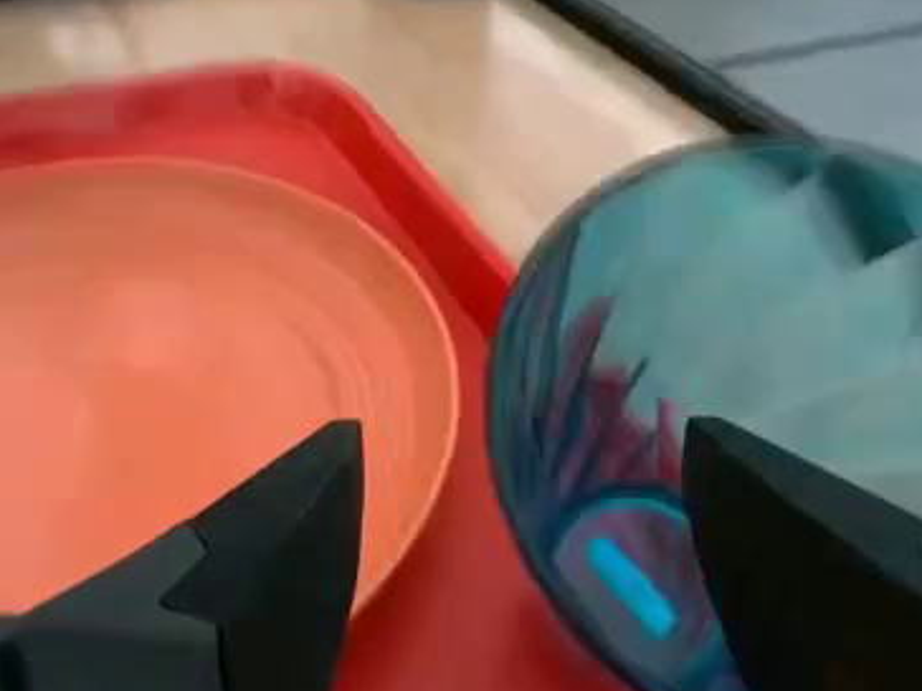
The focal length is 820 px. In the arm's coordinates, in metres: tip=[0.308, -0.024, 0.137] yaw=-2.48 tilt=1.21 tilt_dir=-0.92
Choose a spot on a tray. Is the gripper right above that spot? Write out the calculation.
Tray: pixel (469, 684)
Going straight down, the gripper lands: below the picture
Gap right in the picture ≈ 0.002 m
Gap up in the picture ≈ 0.033 m
Picture right, in the arm's axes = (cos(yaw), sin(yaw)) = (cos(-2.48), sin(-2.48)) = (-0.789, -0.614)
Picture up, in the arm's axes = (-sin(yaw), cos(yaw)) = (0.614, -0.789)
Move = gap right · picture right + gap up · picture up = 0.002 · (-0.789, -0.614) + 0.033 · (0.614, -0.789) = (0.019, -0.027) m
Goal = tip + move = (0.308, -0.024) + (0.019, -0.027) = (0.327, -0.051) m
Length of the move = √(0.019² + (-0.027)²) = 0.033 m
Lined up (within 0.02 m)? 0.033 ≥ 0.02, so no
